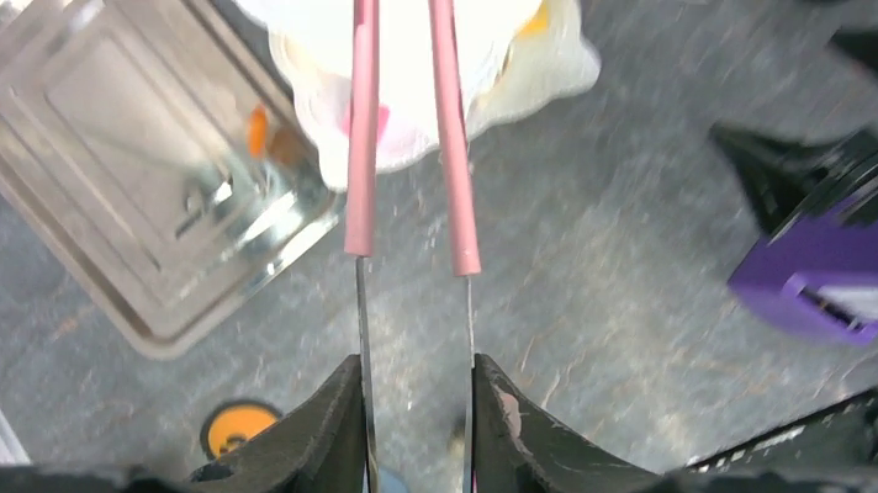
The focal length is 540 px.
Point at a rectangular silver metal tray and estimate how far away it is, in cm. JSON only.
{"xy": [111, 104], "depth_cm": 47.9}
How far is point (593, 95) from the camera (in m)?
0.455
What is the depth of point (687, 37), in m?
0.445
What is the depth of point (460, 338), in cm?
48.8
